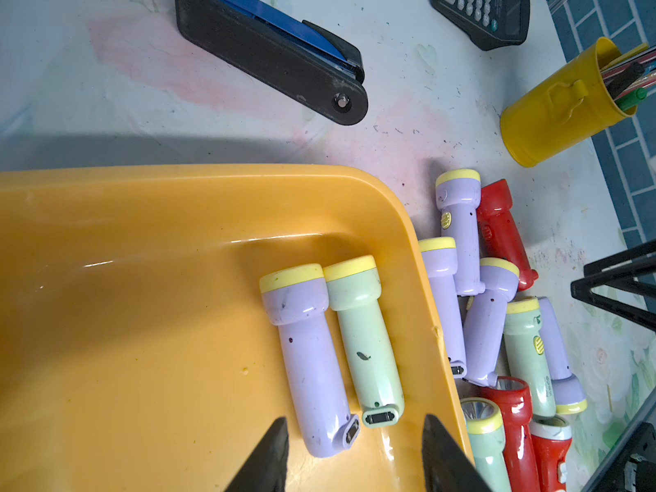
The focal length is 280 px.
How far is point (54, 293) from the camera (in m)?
0.159
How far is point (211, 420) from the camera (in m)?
0.184
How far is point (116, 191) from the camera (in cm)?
13.2
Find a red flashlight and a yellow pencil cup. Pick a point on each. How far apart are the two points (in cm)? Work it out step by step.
Red flashlight: pixel (496, 222), depth: about 31.1 cm
Yellow pencil cup: pixel (567, 108), depth: about 32.4 cm
Offset across the image: about 15.6 cm
Depth offset = 32.4 - 31.1 = 1.3 cm
Straight-line distance = sqrt(offset across the image^2 + depth offset^2) = sqrt(15.6^2 + 1.3^2) = 15.7 cm
